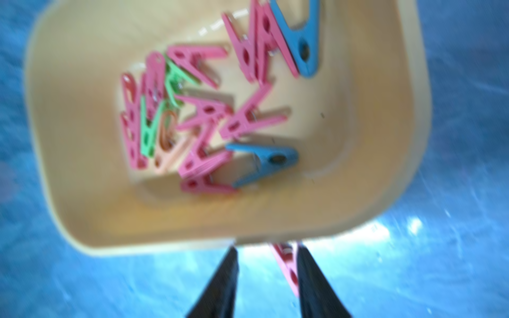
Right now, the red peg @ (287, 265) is 5.4 centimetres from the gripper tips.
